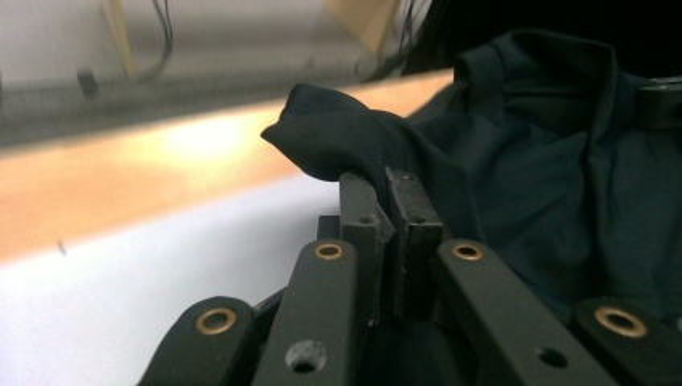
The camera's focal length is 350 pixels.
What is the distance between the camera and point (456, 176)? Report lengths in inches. 5.7 inches
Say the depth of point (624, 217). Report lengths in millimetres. 182 millimetres
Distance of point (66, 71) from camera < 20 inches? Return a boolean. false
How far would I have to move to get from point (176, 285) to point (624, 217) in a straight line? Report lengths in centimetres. 24.4 centimetres
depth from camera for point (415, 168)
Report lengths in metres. 0.142 metres
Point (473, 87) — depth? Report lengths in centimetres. 19.8 centimetres
